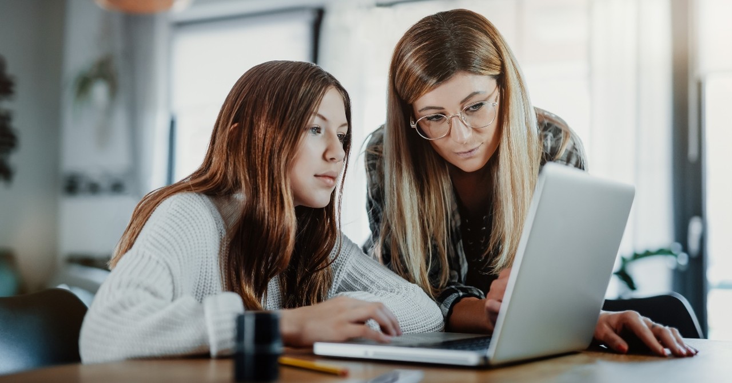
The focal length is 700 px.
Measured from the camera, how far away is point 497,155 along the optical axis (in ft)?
5.29

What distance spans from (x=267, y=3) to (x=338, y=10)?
0.46 meters

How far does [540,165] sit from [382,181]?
37cm

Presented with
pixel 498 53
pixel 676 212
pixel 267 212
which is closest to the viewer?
pixel 267 212

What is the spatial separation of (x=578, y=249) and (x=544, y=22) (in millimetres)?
3061

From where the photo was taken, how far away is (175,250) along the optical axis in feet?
3.34

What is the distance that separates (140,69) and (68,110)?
0.57 m

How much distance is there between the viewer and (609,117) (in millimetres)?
3480

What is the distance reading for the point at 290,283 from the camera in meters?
1.34

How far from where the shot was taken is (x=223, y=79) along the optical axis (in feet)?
14.4

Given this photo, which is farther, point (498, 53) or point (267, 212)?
point (498, 53)

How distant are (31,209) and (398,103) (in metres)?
3.69

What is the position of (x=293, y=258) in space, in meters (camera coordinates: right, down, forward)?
(-0.14, 0.13, 1.37)

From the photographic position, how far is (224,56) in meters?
4.40

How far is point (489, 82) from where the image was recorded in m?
1.55

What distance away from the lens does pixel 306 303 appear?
1334 mm

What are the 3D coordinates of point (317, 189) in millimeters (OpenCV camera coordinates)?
(-89, -3, 1282)

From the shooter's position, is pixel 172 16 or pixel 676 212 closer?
pixel 676 212

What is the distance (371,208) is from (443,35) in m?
0.47

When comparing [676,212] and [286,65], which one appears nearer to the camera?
[286,65]

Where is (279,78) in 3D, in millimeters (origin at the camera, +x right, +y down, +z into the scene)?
(-157, -205, 1274)

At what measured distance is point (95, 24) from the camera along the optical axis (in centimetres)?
463

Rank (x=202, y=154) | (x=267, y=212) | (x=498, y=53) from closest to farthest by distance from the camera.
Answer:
1. (x=267, y=212)
2. (x=498, y=53)
3. (x=202, y=154)
